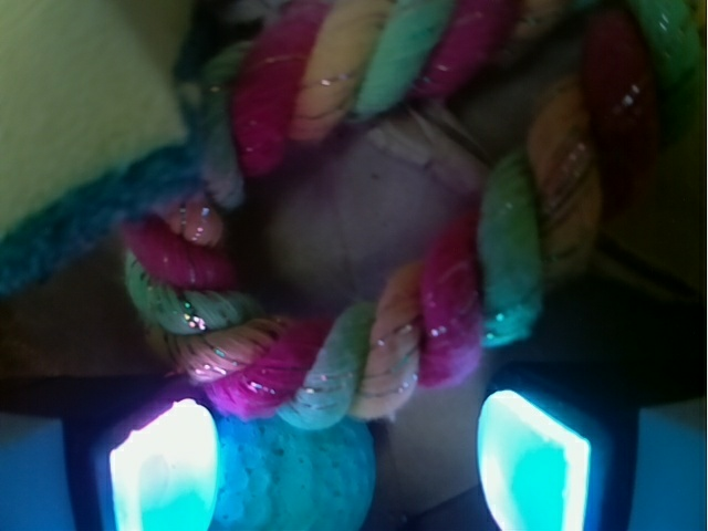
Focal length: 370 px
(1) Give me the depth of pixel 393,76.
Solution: 6.5cm
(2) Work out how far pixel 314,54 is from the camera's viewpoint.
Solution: 6.4cm
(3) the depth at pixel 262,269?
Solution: 9.4cm
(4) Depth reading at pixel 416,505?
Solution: 9.9cm
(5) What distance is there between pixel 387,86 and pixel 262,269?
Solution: 5.2cm
